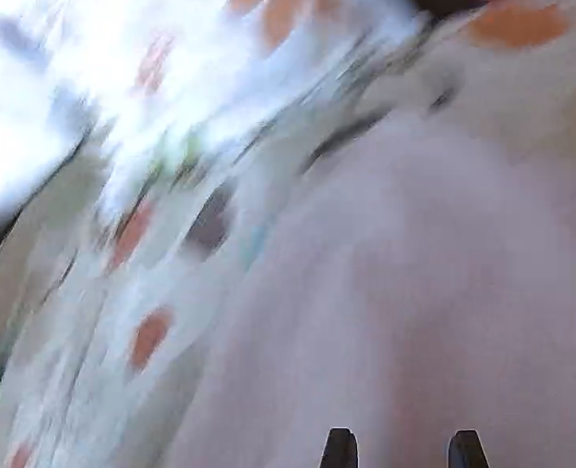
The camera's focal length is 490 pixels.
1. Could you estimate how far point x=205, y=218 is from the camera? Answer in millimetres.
approx. 467 mm
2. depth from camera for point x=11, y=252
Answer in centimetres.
approx. 77.1 cm
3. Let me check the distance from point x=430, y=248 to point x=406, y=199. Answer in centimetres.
approx. 3.9 cm
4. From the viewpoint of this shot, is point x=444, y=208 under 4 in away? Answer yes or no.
no
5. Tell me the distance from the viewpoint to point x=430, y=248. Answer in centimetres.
approx. 21.8 cm
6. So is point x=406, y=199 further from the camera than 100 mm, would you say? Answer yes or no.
yes
